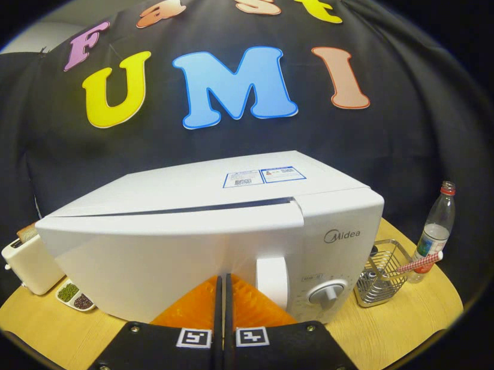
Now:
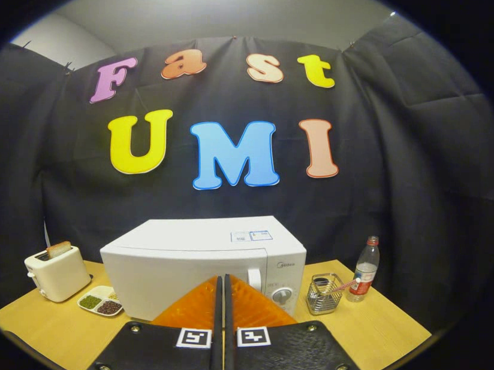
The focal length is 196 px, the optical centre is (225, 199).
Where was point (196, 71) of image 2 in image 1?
[175, 13]
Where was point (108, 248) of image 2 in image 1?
[42, 220]
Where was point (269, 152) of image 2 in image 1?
[279, 78]
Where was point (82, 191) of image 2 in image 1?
[63, 160]
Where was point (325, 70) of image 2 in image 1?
[328, 10]
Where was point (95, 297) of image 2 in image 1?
[74, 284]
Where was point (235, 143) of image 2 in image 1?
[233, 71]
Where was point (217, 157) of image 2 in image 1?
[212, 88]
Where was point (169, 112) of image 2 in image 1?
[147, 53]
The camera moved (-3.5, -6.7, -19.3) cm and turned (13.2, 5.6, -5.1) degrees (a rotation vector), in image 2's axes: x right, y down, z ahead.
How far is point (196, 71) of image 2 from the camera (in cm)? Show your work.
In image 1: (175, 13)
Lens distortion: too large to triangulate
Depth by eye: about 74.5 cm
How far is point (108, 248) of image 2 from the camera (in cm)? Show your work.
In image 1: (42, 220)
Lens distortion: too large to triangulate
Depth by eye: about 33.8 cm
